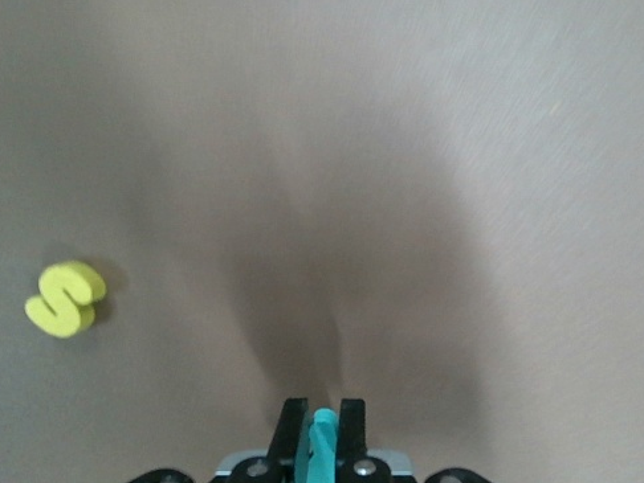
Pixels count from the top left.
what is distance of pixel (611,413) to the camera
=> 6.4 inches
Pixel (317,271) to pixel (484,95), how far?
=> 3.1 inches
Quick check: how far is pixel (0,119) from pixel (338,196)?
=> 4.7 inches
